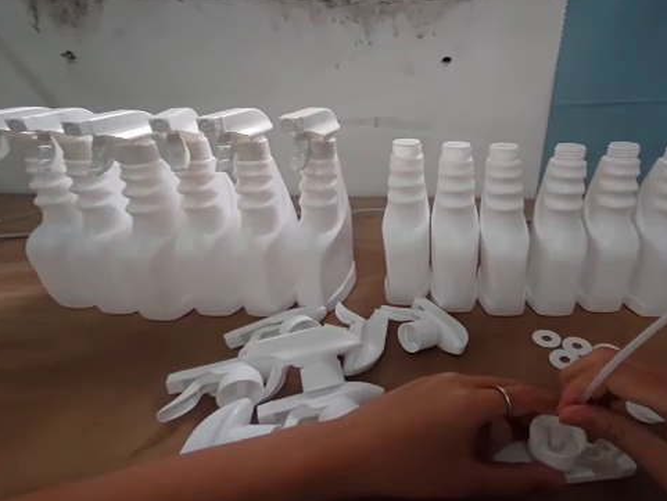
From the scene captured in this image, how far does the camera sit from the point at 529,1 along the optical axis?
49.0 cm

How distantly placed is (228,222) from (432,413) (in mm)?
281

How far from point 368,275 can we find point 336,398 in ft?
0.705

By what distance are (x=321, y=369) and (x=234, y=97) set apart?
57.1cm

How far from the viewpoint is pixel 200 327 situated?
19.48 inches

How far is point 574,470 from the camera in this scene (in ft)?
0.871

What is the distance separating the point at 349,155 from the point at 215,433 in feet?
1.750

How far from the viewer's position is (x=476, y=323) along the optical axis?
434 mm

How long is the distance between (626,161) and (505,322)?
9.14 inches

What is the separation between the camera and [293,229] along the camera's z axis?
436 millimetres

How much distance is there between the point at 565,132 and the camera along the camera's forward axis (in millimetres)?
605

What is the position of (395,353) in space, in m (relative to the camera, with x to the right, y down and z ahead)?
(0.056, 0.115, 0.406)

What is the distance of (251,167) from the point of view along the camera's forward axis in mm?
398

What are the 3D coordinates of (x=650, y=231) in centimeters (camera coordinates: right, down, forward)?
(29.5, -1.9, 36.5)

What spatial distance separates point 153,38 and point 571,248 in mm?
699

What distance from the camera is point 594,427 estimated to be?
23.5cm

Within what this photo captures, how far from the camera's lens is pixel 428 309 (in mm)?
432

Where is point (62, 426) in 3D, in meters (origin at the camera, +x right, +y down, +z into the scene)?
(-0.179, 0.154, 0.389)
